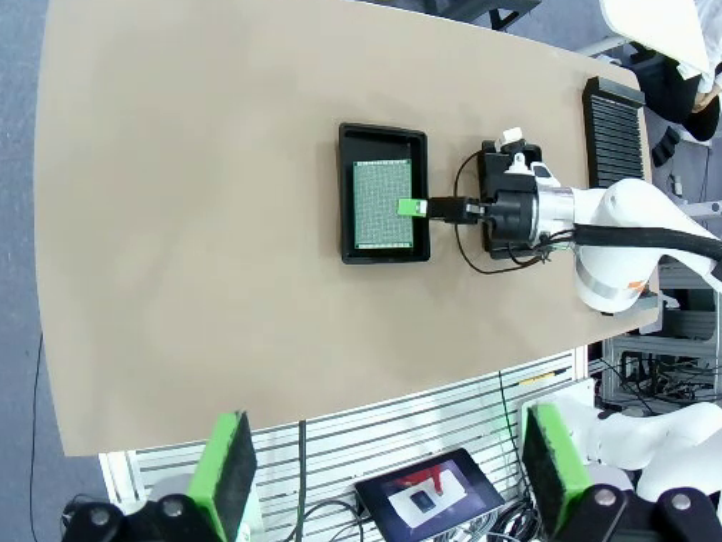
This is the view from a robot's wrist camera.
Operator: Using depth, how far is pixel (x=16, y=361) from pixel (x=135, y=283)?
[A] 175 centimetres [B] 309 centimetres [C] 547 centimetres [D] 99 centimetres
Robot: [D]
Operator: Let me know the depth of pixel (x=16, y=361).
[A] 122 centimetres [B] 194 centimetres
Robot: [A]
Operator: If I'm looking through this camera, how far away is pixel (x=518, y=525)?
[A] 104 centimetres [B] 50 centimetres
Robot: [A]
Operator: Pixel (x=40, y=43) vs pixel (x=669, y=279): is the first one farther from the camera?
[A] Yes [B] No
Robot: [B]
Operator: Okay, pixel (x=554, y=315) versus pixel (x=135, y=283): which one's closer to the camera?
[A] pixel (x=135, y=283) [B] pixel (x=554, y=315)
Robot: [A]
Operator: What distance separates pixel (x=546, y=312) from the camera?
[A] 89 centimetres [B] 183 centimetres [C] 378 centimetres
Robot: [A]
